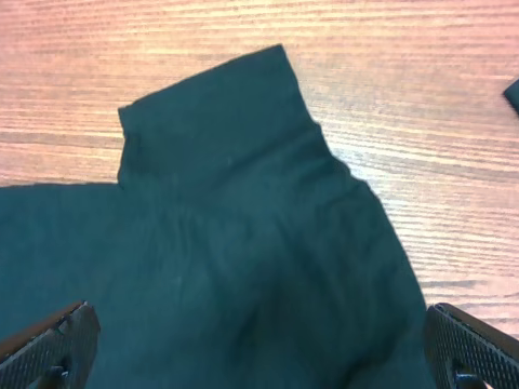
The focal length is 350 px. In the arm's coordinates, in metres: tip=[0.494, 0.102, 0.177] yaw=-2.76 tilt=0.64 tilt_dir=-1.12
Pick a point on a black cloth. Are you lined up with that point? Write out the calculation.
Black cloth: at (233, 258)
Spot straight below the gripper: (271, 288)
Error right in the image ≈ -0.030 m
Error up in the image ≈ 0.022 m
Image right, in the arm's axes = (cos(yaw), sin(yaw)) = (cos(-2.76), sin(-2.76)) = (-0.928, -0.372)
Image up, in the arm's axes = (-sin(yaw), cos(yaw)) = (0.372, -0.928)
Move = error right * image right + error up * image up = -0.030 * (-0.928, -0.372) + 0.022 * (0.372, -0.928) = (0.036, -0.009) m
Target = tip + move = (0.494, 0.102) + (0.036, -0.009) = (0.530, 0.093) m
Length of the move = sqrt(0.036^2 + (-0.009)^2) = 0.037 m
Lined up (within 0.02 m)? 0.037 >= 0.02, so no
